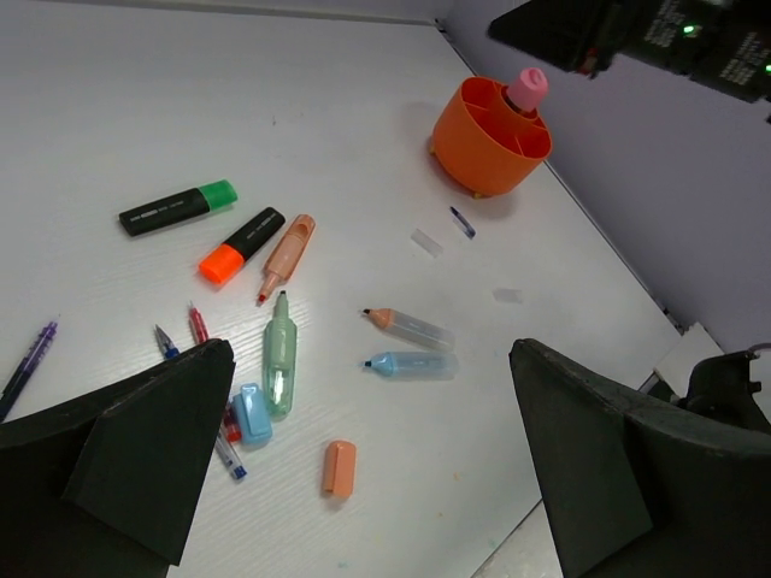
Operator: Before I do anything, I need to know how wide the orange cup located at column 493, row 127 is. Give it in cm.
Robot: 13.8 centimetres.
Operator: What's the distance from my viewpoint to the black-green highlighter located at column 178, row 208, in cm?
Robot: 41.5 centimetres.
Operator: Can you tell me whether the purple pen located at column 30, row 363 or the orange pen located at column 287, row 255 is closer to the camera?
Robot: The purple pen.
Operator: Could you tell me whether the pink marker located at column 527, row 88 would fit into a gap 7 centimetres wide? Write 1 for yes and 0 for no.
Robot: 1
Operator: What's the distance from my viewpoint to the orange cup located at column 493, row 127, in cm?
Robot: 60.0 centimetres.
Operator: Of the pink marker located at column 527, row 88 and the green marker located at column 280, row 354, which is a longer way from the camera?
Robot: The pink marker.
